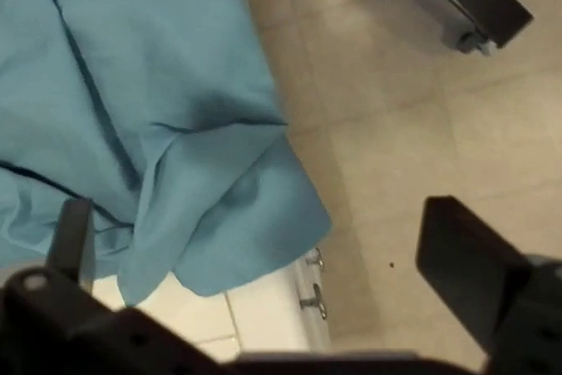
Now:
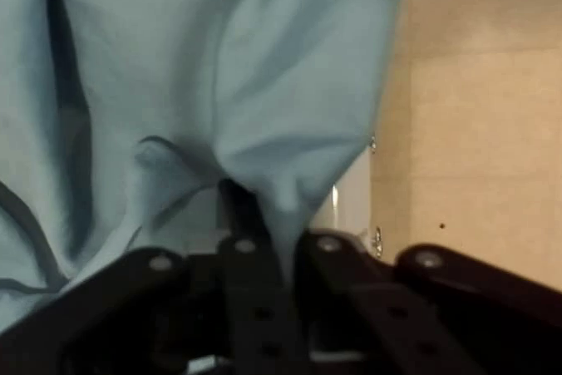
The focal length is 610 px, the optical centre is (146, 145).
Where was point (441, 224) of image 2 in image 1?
[390, 263]
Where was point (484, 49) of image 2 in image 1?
[381, 110]
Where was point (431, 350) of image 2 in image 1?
on the gripper
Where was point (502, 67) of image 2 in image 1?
[399, 121]
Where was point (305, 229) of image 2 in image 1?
on the gripper
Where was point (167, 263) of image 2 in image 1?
on the gripper
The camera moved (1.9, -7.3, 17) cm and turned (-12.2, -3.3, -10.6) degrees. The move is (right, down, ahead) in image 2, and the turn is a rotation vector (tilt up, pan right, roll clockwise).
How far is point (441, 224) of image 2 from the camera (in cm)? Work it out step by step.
Match in image 1: (390, 263)
Lens distortion: small
With the camera's turn undone = (390, 263) rotated by (12.2, 3.3, 10.6) degrees = (411, 179)
Shift in y = 179 - 224 = -45 px
Pixels from centre = 179 - 145 = 34 px
Depth = (focal length × move down - pixels from centre × move ahead) / shift = (610 × (-7.3) - 34 × 17) / (-45) = (-4453 - 578) / (-45) = -5031 / (-45) = 111.8 cm
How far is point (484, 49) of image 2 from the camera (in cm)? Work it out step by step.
Match in image 1: (381, 110)
Lens distortion: small
With the camera's turn undone = (381, 110) rotated by (12.2, 3.3, 10.6) degrees = (445, 25)
Shift in x = 445 - 484 = -39 px
Pixels from centre = 445 - 146 = 299 px
Depth = (focal length × move right - pixels from centre × move ahead) / shift = (610 × 1.9 - 299 × 17) / (-39) = (1159 - 5083) / (-39) = -3924 / (-39) = 100.6 cm
